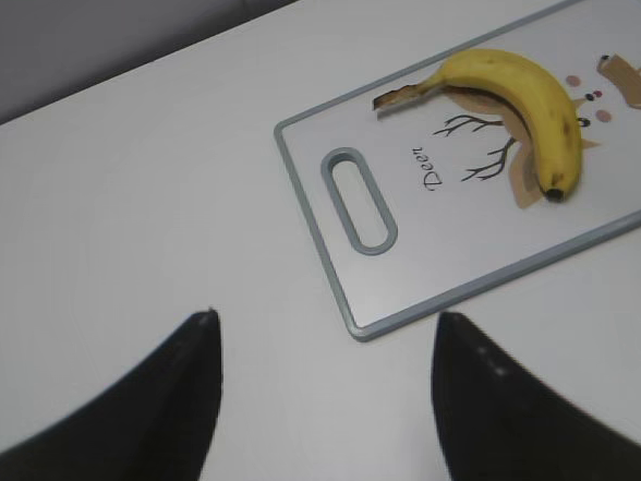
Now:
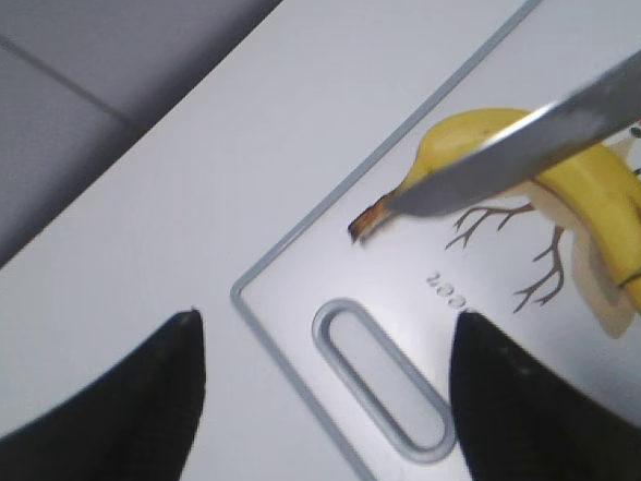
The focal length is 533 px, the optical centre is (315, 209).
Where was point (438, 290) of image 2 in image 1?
[417, 157]
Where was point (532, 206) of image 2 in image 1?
[502, 123]
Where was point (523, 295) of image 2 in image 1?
[472, 172]
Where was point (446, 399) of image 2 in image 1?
[397, 225]
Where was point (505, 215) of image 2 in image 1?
[481, 124]
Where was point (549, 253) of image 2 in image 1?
[500, 152]
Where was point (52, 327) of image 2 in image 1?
[139, 120]
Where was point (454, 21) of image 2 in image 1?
[495, 2]
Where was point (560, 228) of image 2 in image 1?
[514, 140]
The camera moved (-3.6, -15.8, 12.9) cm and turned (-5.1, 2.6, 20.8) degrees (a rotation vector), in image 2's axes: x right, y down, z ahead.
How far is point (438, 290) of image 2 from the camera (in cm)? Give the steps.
In image 1: (417, 157)
Lens distortion: small
With the camera's turn undone = (417, 157) rotated by (5.1, -2.6, -20.8) degrees = (360, 81)
Shift in y = 81 - 290 = -209 px
Pixels from centre = 81 - 209 = -128 px
Depth = (focal length · move down - pixels from centre · move ahead) / shift = (533 · (-15.8) - (-128) · 12.9) / (-209) = (-8421.4 - (-1651.2)) / (-209) = -6770.2 / (-209) = 32.4 cm
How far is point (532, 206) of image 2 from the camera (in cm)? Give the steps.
In image 1: (502, 123)
Lens distortion: small
With the camera's turn undone = (502, 123) rotated by (5.1, -2.6, -20.8) degrees = (428, 18)
Shift in y = 18 - 206 = -188 px
Pixels from centre = 18 - 209 = -191 px
Depth = (focal length · move down - pixels from centre · move ahead) / shift = (533 · (-15.8) - (-191) · 12.9) / (-188) = (-8421.4 - (-2463.9)) / (-188) = -5957.5 / (-188) = 31.7 cm
